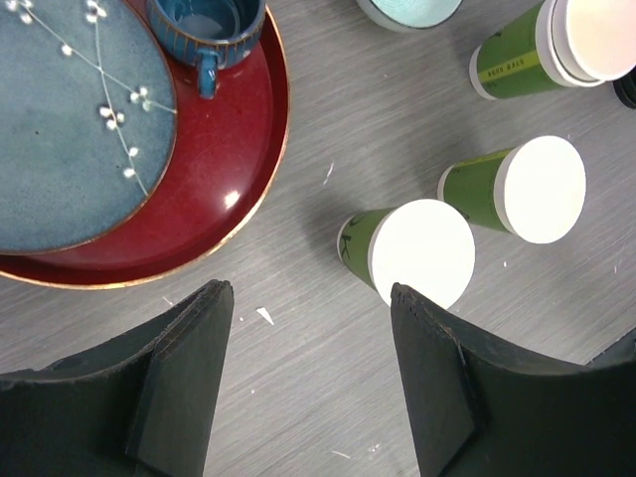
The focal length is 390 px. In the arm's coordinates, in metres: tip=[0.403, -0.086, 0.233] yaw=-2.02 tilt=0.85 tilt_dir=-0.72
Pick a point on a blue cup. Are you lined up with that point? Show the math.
Blue cup: pixel (204, 40)
Where the gripper would land if it went straight down: (242, 245)
Gap right in the image: about -0.033 m
Gap up in the image: about 0.149 m
Image right, in the arm's axes = (cos(yaw), sin(yaw)) = (cos(-2.02), sin(-2.02)) = (-0.434, -0.901)
Image up, in the arm's axes = (-sin(yaw), cos(yaw)) = (0.901, -0.434)
Move = gap right * image right + gap up * image up = -0.033 * (-0.434, -0.901) + 0.149 * (0.901, -0.434) = (0.149, -0.035) m
Goal = tip + move = (0.403, -0.086) + (0.149, -0.035) = (0.552, -0.121) m
Length of the move = sqrt(0.149^2 + (-0.035)^2) = 0.153 m
Lined up (within 0.02 m)? 0.153 >= 0.02, so no
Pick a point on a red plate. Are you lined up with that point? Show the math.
Red plate: pixel (231, 144)
Where the gripper would land if it went straight down: (242, 245)
Gap right in the image: about -0.009 m
Gap up in the image: about 0.089 m
Image right, in the arm's axes = (cos(yaw), sin(yaw)) = (cos(-2.02), sin(-2.02)) = (-0.434, -0.901)
Image up, in the arm's axes = (-sin(yaw), cos(yaw)) = (0.901, -0.434)
Move = gap right * image right + gap up * image up = -0.009 * (-0.434, -0.901) + 0.089 * (0.901, -0.434) = (0.084, -0.031) m
Goal = tip + move = (0.403, -0.086) + (0.084, -0.031) = (0.487, -0.117) m
Length of the move = sqrt(0.084^2 + (-0.031)^2) = 0.090 m
Lined up (within 0.02 m)? 0.090 >= 0.02, so no
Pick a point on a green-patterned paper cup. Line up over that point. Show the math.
Green-patterned paper cup: pixel (515, 64)
Where the gripper would land if it went straight down: (242, 245)
Gap right in the image: about 0.235 m
Gap up in the image: about 0.163 m
Image right, in the arm's axes = (cos(yaw), sin(yaw)) = (cos(-2.02), sin(-2.02)) = (-0.434, -0.901)
Image up, in the arm's axes = (-sin(yaw), cos(yaw)) = (0.901, -0.434)
Move = gap right * image right + gap up * image up = 0.235 * (-0.434, -0.901) + 0.163 * (0.901, -0.434) = (0.045, -0.282) m
Goal = tip + move = (0.403, -0.086) + (0.045, -0.282) = (0.448, -0.368) m
Length of the move = sqrt(0.045^2 + (-0.282)^2) = 0.286 m
Lined up already (within 0.02 m)? 0.286 >= 0.02, so no
